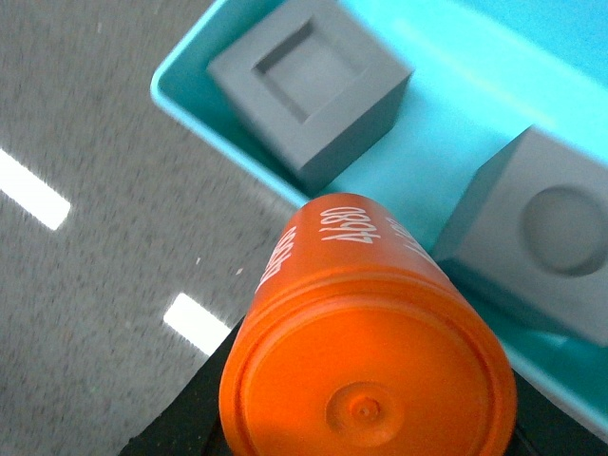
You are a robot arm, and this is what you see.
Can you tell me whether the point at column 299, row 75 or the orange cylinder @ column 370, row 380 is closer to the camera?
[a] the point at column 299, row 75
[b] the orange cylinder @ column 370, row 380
b
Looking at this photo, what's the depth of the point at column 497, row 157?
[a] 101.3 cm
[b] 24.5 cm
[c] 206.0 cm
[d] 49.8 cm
b
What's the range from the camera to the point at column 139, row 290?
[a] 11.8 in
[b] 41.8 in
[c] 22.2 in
a
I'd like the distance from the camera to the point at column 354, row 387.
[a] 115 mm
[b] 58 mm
b
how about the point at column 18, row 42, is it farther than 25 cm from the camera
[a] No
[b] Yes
b
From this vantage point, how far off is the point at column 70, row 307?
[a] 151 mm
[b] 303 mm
b
